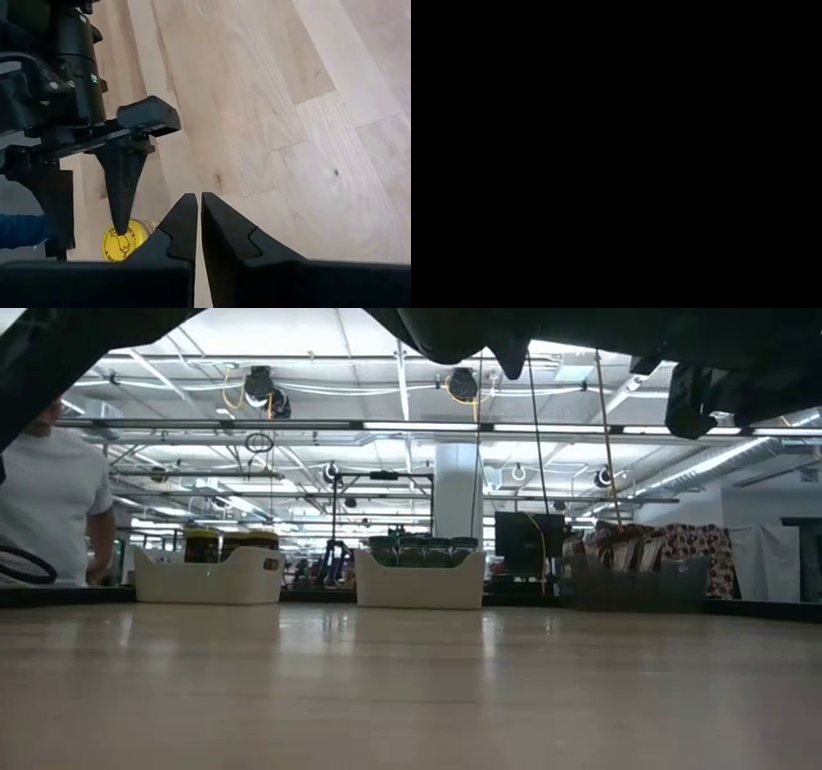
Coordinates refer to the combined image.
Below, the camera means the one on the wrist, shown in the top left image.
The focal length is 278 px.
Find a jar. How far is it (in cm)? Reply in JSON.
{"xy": [120, 242], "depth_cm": 26.7}
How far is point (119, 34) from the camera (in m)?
0.49
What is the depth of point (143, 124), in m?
0.20
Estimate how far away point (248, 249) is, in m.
0.06
